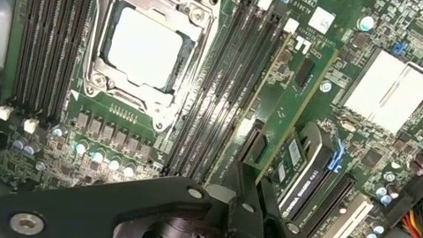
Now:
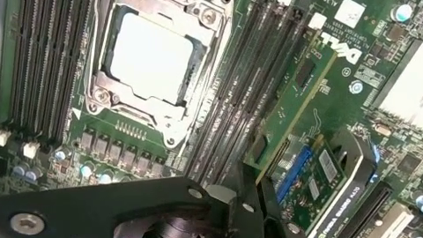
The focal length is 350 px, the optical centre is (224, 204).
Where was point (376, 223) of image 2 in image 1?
[341, 211]
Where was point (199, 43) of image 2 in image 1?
[188, 38]
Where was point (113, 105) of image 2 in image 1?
[108, 89]
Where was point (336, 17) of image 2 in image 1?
[309, 23]
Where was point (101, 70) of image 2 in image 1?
[100, 56]
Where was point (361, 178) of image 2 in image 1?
[320, 163]
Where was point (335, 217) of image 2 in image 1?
[297, 196]
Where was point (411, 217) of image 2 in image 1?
[371, 206]
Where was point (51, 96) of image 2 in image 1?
[52, 78]
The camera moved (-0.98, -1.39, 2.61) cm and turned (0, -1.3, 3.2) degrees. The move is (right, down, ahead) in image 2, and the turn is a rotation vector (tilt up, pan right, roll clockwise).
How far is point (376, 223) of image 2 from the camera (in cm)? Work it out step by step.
In image 1: (341, 211)
Lens distortion: small
Without the rotation = (341, 211) rotated by (0, 1.3, -3.2) degrees = (350, 204)
Shift in x = 350 - 376 = -26 px
Pixels from centre = 350 - 224 = 126 px
Depth = (focal length * move right - pixels from centre * move ahead) / shift = (350 * (-0.98) - 126 * 2.61) / (-26) = (-343 - 328.86) / (-26) = -671.86 / (-26) = 25.8 cm
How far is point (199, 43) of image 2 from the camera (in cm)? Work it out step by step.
In image 1: (188, 38)
Lens distortion: small
Without the rotation = (188, 38) rotated by (0, 1.3, -3.2) degrees = (187, 40)
Shift in x = 187 - 199 = -12 px
Pixels from centre = 187 - 224 = -37 px
Depth = (focal length * move right - pixels from centre * move ahead) / shift = (350 * (-0.98) - (-37) * 2.61) / (-12) = (-343 - (-96.57)) / (-12) = -246.43 / (-12) = 20.5 cm
